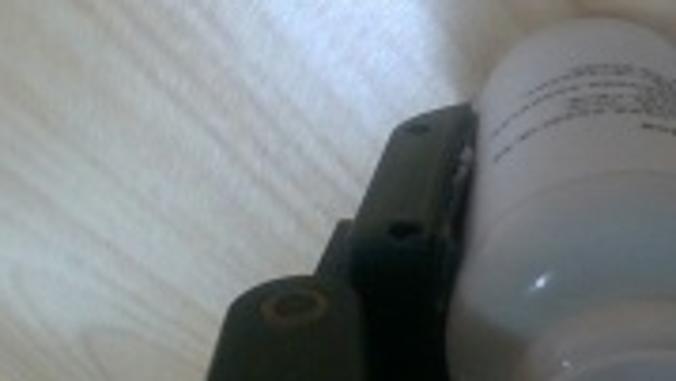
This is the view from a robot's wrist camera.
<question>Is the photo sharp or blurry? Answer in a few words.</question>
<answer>Quite blurry</answer>
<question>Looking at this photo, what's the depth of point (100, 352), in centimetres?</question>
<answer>about 15.6cm</answer>
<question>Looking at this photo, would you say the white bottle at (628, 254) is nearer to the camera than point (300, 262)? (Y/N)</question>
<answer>Y</answer>
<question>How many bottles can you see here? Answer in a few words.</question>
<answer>Just one</answer>
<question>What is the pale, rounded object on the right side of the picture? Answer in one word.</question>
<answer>Bottle</answer>
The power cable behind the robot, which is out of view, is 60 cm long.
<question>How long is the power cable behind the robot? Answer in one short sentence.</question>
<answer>The power cable is 60 cm long.</answer>
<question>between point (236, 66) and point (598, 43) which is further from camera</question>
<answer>point (236, 66)</answer>
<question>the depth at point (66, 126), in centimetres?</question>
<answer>about 13.5cm</answer>
